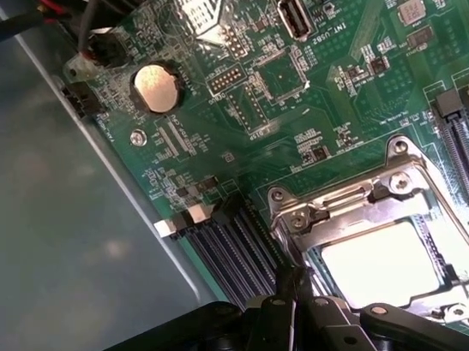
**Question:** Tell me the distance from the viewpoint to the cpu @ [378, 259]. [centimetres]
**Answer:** 14.7

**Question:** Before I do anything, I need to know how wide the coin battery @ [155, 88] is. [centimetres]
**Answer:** 2.1

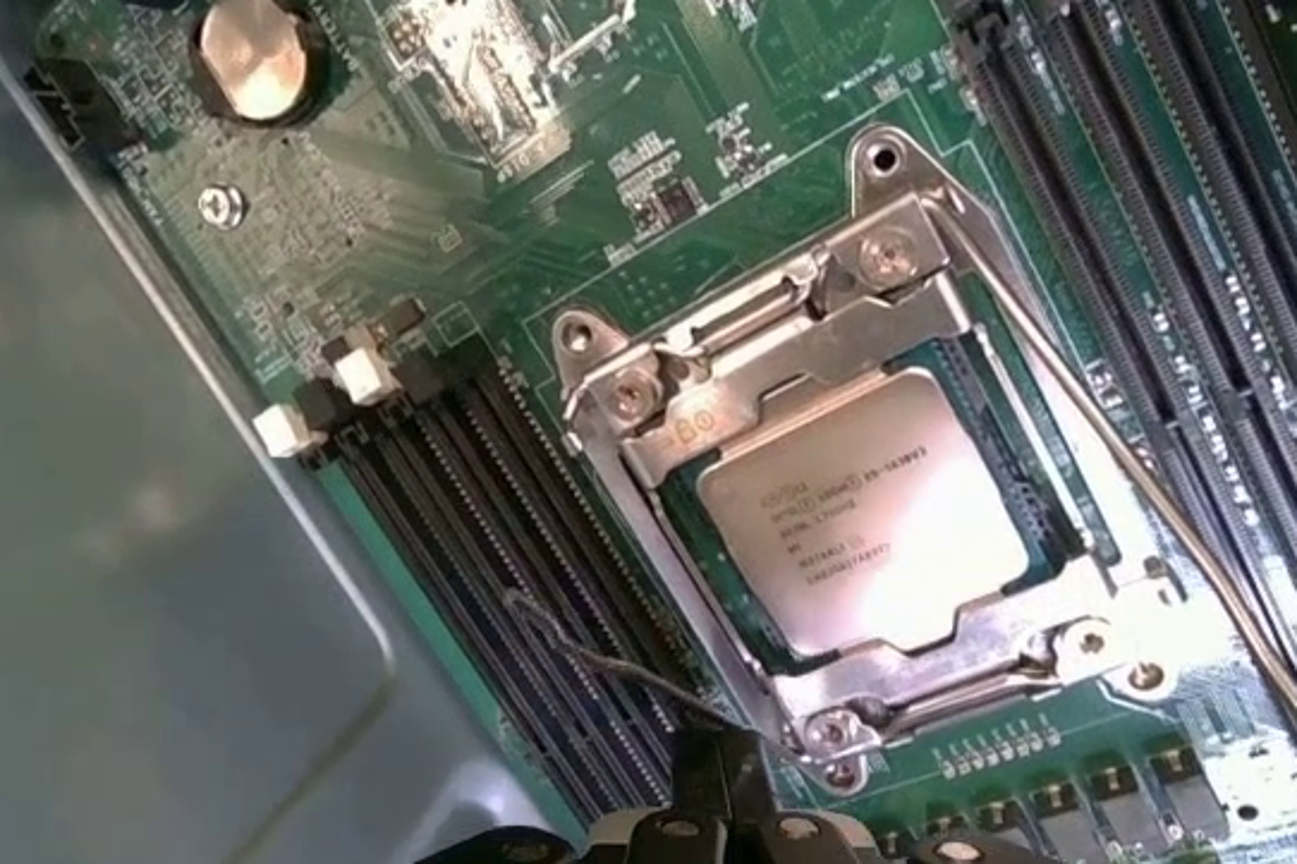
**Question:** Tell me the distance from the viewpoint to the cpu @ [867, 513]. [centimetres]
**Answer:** 15.0

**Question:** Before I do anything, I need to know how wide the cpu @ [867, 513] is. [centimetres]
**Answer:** 4.3

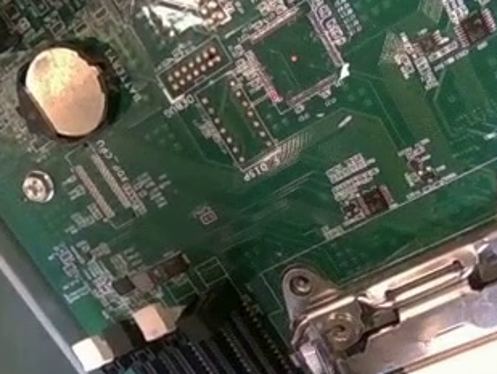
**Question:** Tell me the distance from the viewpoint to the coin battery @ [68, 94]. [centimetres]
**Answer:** 14.2

